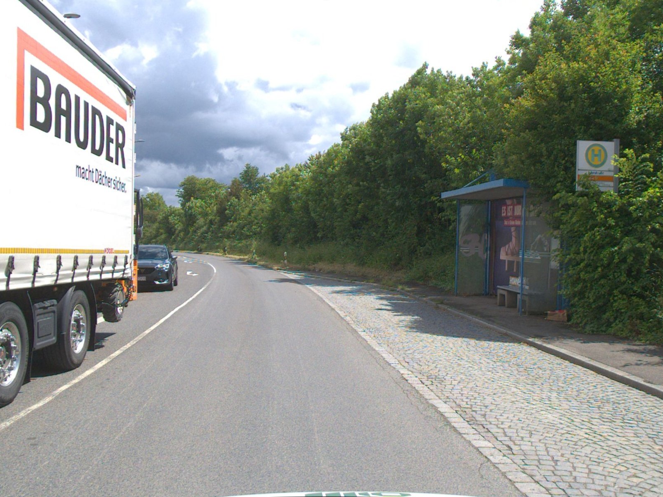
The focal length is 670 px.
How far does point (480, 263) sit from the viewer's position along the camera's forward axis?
765 inches

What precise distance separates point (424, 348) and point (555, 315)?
498 centimetres

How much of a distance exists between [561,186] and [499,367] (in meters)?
5.80

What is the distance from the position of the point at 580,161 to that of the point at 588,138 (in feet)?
2.01

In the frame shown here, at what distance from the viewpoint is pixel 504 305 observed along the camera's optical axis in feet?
54.0

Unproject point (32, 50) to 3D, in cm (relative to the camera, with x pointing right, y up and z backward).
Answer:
(-300, 190, -668)

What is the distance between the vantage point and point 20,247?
20.8ft

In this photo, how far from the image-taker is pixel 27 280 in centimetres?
660

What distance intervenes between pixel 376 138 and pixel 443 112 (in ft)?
24.8

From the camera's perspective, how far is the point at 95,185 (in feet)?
28.5

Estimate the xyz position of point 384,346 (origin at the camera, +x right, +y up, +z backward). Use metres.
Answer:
(0.83, -1.45, -10.39)

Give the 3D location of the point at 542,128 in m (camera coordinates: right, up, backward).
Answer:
(4.34, 2.36, -13.82)

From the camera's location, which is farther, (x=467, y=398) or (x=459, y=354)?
(x=459, y=354)

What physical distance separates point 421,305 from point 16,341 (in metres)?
12.4

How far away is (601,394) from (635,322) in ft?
16.3

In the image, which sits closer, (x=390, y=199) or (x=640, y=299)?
(x=640, y=299)

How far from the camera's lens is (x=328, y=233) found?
45.0m

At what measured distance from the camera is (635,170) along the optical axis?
12734 millimetres

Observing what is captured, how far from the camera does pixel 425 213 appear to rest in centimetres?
2851

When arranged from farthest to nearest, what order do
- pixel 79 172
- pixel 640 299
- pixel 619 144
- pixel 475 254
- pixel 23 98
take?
1. pixel 475 254
2. pixel 619 144
3. pixel 640 299
4. pixel 79 172
5. pixel 23 98

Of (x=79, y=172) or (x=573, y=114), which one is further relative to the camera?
(x=573, y=114)

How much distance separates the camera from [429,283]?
25.2 meters

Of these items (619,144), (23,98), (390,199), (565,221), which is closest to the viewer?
(23,98)
